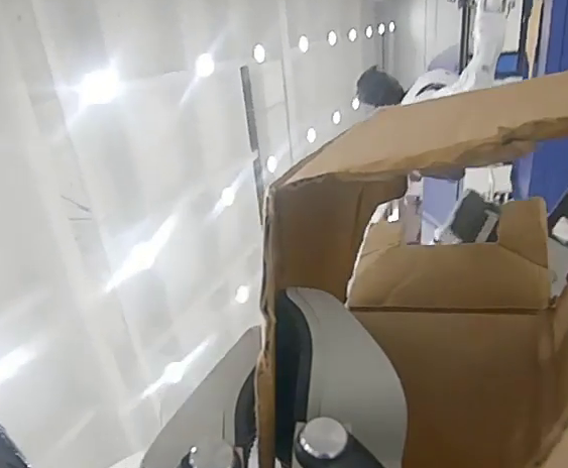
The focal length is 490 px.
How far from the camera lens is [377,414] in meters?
0.09

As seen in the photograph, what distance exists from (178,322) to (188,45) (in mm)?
2737

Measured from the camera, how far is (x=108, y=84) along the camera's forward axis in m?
4.28

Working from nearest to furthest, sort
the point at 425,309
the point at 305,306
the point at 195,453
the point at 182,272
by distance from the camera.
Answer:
the point at 195,453
the point at 305,306
the point at 425,309
the point at 182,272

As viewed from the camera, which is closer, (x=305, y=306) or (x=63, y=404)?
(x=305, y=306)

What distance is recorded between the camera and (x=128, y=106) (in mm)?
4447

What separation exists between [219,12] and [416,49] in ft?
10.58

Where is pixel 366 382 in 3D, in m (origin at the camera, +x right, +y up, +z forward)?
(0.018, -0.029, 0.095)

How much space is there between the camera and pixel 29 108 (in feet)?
12.07

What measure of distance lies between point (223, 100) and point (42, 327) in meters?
3.14

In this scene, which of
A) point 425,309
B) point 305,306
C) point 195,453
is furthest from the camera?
point 425,309

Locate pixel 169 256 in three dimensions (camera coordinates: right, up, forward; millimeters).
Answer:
(-1065, -217, 4791)

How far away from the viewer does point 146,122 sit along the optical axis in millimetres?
4631

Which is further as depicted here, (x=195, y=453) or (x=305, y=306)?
(x=305, y=306)

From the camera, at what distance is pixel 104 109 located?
13.883 ft

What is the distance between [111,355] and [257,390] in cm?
438.5

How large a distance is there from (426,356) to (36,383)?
4016 mm

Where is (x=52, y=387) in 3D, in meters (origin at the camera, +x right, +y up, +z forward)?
(-1.809, -1.204, 3.623)

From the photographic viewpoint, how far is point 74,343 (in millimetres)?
3812

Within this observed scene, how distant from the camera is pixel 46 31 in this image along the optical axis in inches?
150.72

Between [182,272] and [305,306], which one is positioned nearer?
[305,306]

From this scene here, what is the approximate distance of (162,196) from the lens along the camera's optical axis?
4746 mm
